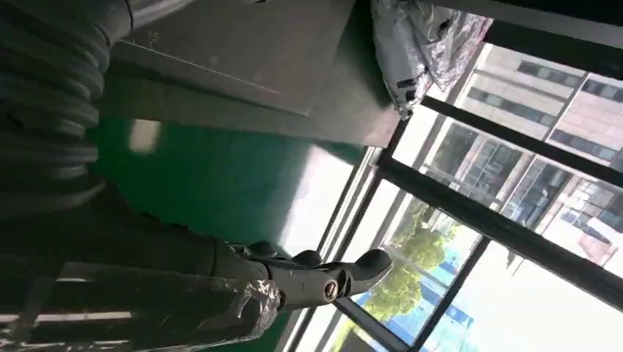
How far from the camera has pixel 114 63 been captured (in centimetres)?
20.3
